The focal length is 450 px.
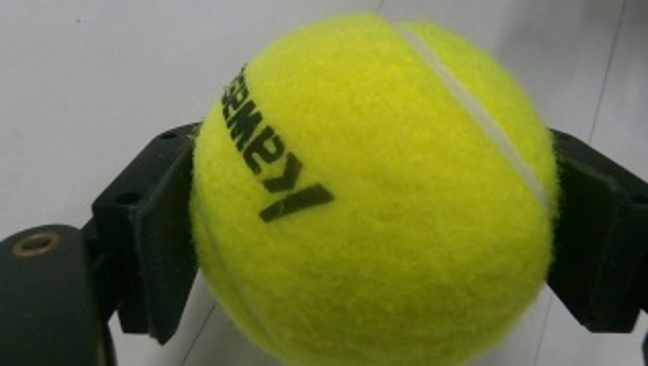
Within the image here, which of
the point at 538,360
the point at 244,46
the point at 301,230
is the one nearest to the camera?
the point at 301,230

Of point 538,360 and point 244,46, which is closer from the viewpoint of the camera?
point 538,360

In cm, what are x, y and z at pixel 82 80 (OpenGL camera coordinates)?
(-7.3, 3.1, -13.6)

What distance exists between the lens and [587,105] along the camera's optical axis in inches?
6.74

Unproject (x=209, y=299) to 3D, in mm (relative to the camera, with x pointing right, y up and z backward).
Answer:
(-30, -31, -118)

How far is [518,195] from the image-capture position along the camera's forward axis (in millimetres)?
54

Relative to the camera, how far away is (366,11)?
0.551 ft

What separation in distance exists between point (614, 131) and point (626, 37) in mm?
51

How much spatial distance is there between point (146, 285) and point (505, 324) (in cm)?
5.7

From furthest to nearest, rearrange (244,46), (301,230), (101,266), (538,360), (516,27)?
(516,27) > (244,46) > (538,360) > (101,266) > (301,230)

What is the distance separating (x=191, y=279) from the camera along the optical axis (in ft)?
0.293

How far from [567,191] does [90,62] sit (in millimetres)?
136

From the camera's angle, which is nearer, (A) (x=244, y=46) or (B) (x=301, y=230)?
(B) (x=301, y=230)

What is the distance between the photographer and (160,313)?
0.256ft

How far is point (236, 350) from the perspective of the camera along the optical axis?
0.380 ft

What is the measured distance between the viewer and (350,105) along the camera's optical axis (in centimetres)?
5.2

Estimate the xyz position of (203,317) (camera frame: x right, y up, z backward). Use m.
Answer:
(-0.032, -0.036, -0.117)

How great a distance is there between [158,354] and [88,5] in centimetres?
11.2

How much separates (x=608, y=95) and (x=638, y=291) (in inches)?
5.01

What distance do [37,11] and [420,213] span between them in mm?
148

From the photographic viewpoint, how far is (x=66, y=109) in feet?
0.431

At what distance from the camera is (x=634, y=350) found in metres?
0.136

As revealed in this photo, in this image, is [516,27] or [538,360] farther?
[516,27]
